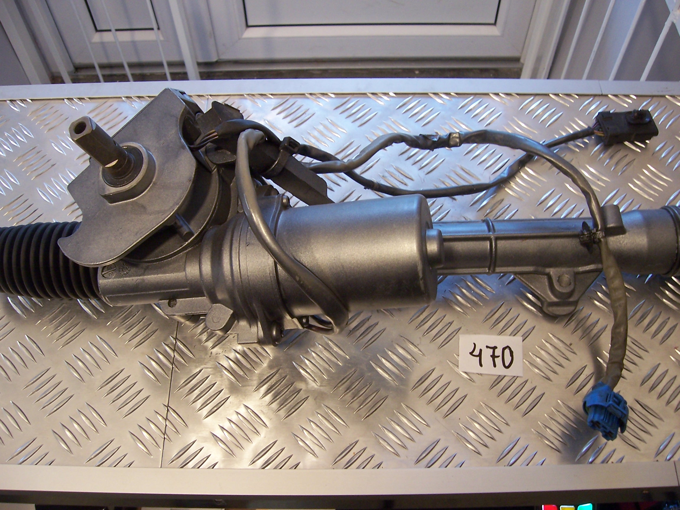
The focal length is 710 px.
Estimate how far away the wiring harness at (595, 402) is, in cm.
50.8
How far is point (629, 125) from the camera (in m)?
0.610
